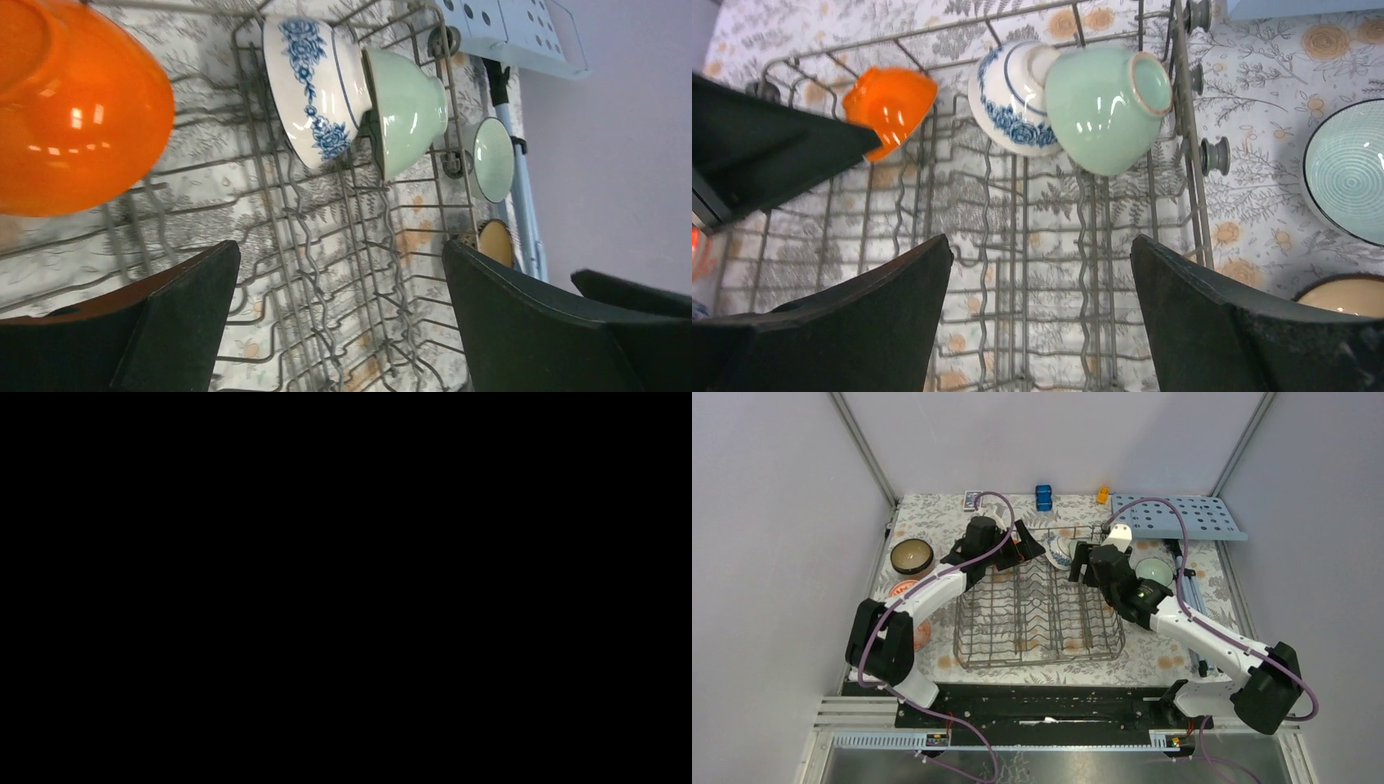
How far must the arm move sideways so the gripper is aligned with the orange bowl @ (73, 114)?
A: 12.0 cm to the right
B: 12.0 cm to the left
B
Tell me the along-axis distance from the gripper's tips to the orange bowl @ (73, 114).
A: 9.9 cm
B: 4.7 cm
B
